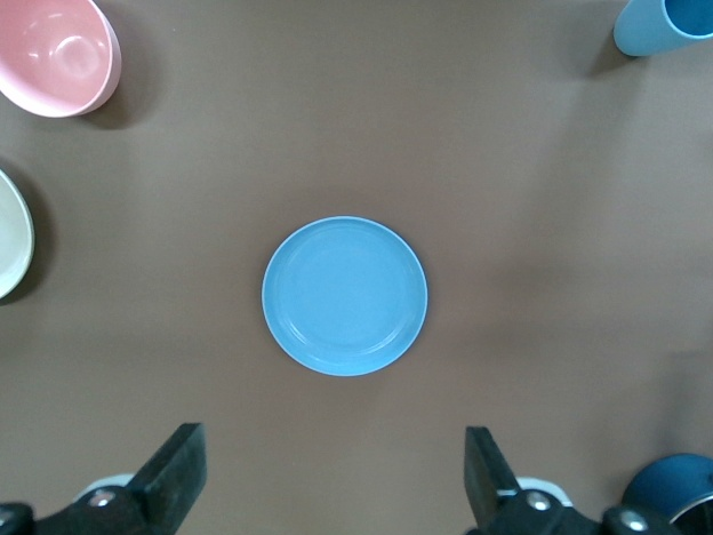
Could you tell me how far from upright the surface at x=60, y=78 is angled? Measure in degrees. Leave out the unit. 82
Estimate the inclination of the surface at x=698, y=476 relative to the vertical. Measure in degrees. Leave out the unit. 3
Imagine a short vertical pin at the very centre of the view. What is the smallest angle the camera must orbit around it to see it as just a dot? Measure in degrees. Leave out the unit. 11
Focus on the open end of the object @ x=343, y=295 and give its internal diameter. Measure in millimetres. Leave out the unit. 185
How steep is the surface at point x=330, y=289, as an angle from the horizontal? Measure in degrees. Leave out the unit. 1
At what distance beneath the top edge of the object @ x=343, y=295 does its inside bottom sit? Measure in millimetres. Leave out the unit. 12
